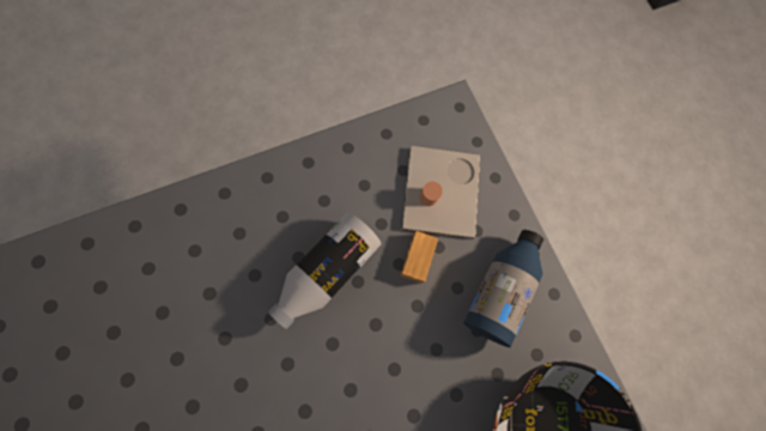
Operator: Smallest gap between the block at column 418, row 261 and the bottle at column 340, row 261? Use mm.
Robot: 38
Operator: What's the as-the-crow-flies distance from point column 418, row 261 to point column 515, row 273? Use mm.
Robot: 118
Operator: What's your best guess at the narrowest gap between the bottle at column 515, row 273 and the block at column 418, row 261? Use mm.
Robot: 64
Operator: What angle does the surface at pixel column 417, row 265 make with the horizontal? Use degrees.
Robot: 0
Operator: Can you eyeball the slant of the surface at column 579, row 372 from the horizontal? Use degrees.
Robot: 60
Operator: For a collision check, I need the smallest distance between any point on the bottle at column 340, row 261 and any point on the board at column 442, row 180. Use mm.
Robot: 40
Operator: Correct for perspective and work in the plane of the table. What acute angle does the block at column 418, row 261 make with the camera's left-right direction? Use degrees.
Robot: 71
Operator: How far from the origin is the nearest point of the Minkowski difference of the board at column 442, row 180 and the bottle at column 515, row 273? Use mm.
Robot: 35
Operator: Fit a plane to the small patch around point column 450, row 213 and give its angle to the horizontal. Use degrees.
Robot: 0
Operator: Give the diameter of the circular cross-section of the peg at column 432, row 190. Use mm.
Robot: 25
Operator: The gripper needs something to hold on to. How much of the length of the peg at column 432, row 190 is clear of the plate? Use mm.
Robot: 29
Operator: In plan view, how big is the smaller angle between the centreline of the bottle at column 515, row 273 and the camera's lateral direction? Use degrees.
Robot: 61
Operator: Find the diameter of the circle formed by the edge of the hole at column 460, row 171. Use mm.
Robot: 38
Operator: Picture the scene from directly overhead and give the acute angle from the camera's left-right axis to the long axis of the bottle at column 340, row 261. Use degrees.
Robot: 48
